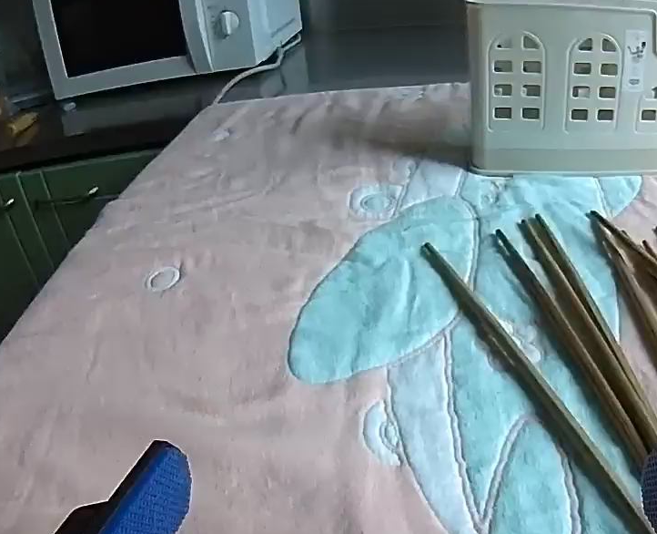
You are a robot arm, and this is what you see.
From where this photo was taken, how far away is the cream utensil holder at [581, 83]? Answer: 389 mm
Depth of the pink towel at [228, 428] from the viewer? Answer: 266 mm
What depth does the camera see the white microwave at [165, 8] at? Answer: 848 mm
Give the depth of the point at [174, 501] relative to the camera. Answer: 108 mm
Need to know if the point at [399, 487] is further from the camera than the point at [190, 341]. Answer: nope
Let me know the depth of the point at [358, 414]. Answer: 263 mm
